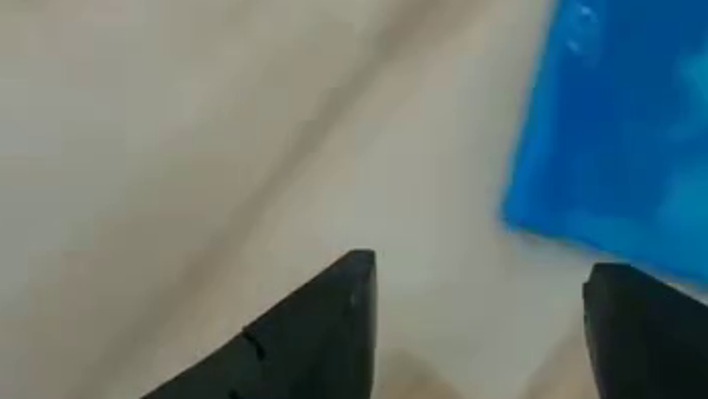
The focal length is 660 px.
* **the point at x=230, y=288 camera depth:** 21 cm
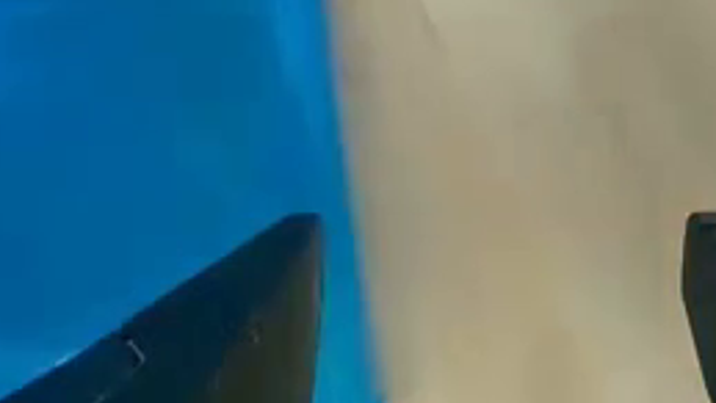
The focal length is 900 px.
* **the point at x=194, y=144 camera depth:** 16 cm
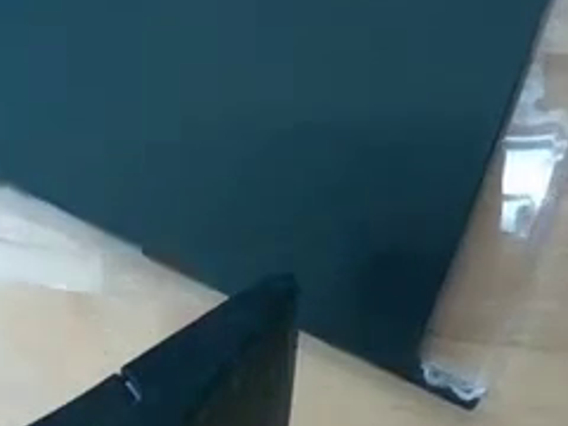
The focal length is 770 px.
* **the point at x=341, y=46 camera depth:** 13 cm
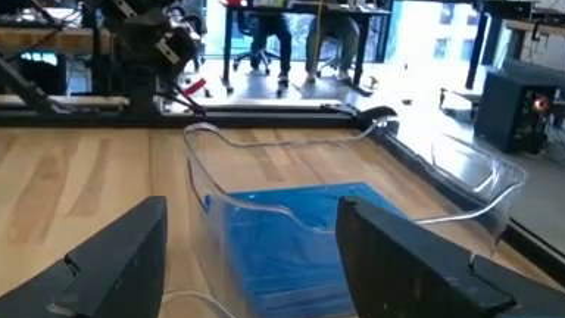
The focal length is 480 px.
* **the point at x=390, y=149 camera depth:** 74 cm
